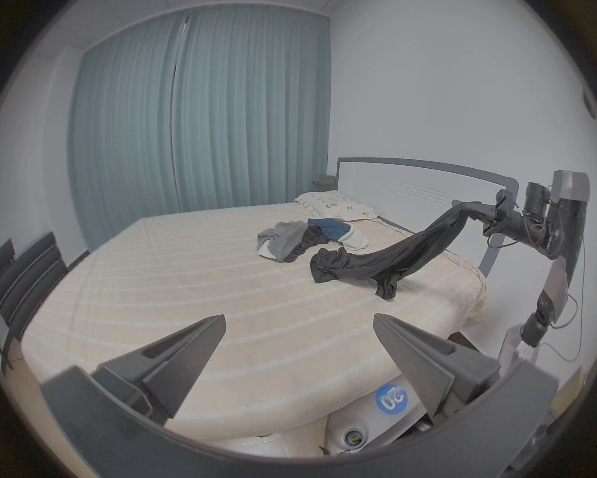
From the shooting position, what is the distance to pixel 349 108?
123.4cm

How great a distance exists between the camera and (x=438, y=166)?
2.086 ft

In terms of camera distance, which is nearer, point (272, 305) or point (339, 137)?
point (272, 305)

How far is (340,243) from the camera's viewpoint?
76.0 centimetres

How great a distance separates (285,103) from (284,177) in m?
0.824

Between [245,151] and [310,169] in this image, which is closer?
[245,151]

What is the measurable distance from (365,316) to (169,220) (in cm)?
143.1

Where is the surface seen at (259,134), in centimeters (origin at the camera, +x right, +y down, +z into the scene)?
(-39.9, -107.2, 146.5)

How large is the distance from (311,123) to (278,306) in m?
1.901

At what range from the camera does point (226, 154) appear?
4.726 feet

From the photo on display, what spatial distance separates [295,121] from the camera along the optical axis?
4.989 feet

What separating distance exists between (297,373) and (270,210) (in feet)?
3.812

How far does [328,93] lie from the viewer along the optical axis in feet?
4.767

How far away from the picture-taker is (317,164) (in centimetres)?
183.6

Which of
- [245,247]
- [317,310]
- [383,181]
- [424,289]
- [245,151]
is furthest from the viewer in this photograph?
[245,151]

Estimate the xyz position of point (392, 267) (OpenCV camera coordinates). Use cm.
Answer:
(27.9, 8.4, 43.2)

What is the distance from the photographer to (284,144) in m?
1.582

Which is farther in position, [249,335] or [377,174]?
[377,174]

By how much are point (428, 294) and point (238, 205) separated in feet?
5.792

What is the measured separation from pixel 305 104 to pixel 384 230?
1587 mm

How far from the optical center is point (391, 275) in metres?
0.436

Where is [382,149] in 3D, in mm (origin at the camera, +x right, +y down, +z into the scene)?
(620, -659, 1009)

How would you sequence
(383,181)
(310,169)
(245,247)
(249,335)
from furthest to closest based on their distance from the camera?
(310,169), (383,181), (245,247), (249,335)
